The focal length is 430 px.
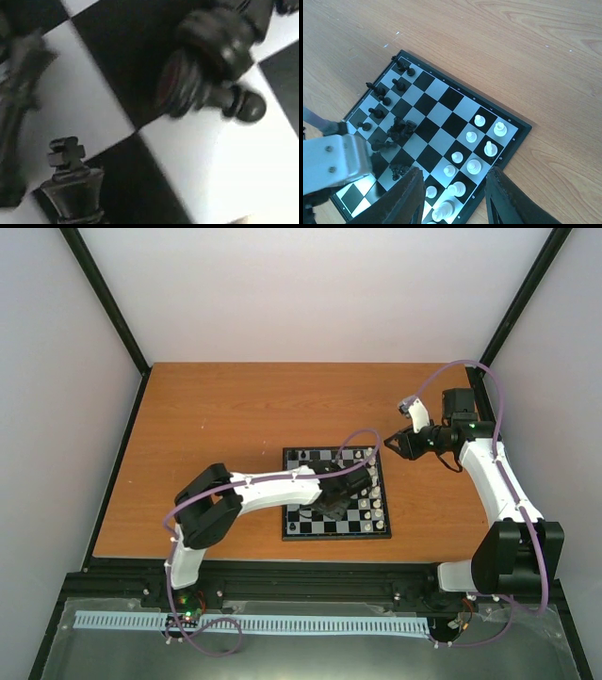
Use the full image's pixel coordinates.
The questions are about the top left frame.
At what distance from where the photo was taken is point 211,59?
8.9cm

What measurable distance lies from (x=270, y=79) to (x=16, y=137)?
61 mm

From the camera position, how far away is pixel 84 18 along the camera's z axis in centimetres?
10.1

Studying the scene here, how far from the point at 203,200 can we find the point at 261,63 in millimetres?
36

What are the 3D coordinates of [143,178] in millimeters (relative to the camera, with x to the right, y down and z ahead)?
(-2, 17, 106)

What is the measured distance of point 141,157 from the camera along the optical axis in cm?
10.5

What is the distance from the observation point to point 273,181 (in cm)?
10.6

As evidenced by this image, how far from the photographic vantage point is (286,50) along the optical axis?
10.2 centimetres

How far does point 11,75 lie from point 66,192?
0.03 m

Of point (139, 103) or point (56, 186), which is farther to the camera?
point (139, 103)

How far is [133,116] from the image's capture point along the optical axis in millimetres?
104

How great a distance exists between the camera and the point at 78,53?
10.2cm

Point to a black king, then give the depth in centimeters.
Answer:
[79,206], 8.3 centimeters

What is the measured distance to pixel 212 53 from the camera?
0.09m

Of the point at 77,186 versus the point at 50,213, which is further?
the point at 50,213

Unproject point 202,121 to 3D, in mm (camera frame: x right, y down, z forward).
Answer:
(12, 2, 104)
